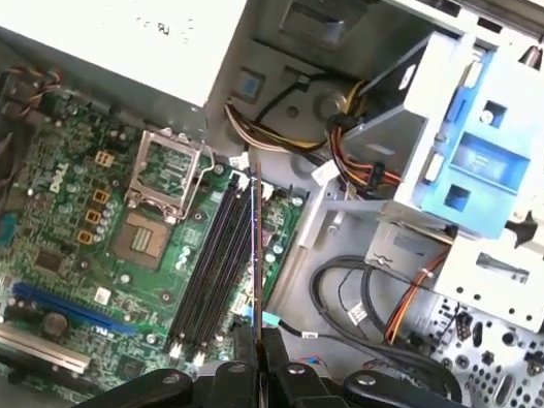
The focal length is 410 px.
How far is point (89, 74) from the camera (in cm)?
23.6
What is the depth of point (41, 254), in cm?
34.5
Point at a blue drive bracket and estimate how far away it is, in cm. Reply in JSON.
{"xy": [492, 122], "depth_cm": 19.9}
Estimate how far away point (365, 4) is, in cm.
19.9
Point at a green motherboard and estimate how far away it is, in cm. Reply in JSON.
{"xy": [73, 241], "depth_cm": 34.7}
